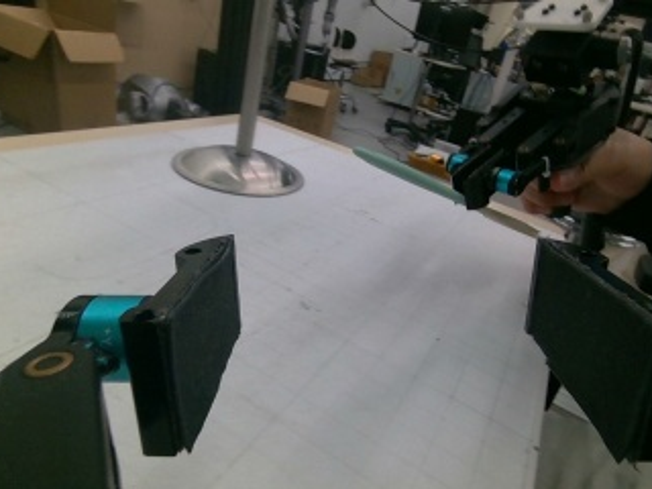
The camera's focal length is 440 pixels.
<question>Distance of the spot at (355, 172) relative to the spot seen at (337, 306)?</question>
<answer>Approximately 330 millimetres.</answer>
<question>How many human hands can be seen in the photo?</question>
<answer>There is one human hand visible.</answer>
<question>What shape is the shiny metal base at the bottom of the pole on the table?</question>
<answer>Round, like a disc</answer>
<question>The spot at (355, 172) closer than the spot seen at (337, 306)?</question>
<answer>No.</answer>
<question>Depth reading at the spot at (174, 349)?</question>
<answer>Approximately 70 millimetres.</answer>
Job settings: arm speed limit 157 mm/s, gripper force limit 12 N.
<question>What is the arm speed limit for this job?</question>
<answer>157 mm/s</answer>
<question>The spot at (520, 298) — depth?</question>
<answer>Approximately 382 millimetres.</answer>
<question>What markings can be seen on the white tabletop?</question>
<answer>It has faint lines and a few small dark smudges.</answer>
